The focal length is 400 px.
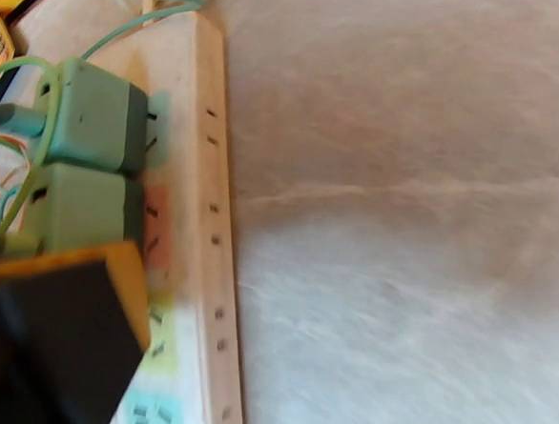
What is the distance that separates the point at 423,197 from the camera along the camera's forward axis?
0.491 feet

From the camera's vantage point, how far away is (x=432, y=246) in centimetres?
14.6

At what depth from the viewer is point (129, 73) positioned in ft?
0.571

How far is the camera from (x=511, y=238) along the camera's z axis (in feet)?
0.441

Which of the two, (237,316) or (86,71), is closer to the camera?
(86,71)

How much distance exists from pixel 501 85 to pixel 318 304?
0.121m

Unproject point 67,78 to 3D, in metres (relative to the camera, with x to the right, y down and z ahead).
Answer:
(-0.075, -0.051, 0.124)

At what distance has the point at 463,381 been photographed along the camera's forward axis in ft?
0.442

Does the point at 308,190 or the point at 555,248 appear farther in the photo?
the point at 308,190

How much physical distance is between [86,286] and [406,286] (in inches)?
4.47

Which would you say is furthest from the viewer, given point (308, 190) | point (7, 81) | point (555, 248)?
point (7, 81)

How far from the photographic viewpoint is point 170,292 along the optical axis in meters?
0.151

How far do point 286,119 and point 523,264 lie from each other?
0.116 meters

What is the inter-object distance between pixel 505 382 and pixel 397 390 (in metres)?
0.046

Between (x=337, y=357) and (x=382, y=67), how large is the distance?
4.86 inches

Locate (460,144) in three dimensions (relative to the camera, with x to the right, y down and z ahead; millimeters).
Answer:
(72, -28, 146)

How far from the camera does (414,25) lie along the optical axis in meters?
0.157

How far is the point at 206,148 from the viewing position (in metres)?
0.164

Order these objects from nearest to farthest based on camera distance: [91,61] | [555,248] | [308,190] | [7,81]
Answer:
[555,248], [308,190], [91,61], [7,81]

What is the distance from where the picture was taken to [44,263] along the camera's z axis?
93mm

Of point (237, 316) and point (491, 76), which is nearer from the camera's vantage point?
point (491, 76)

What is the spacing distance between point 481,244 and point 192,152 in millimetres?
118

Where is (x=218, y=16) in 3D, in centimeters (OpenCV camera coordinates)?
(-3.1, -10.7, 19.6)
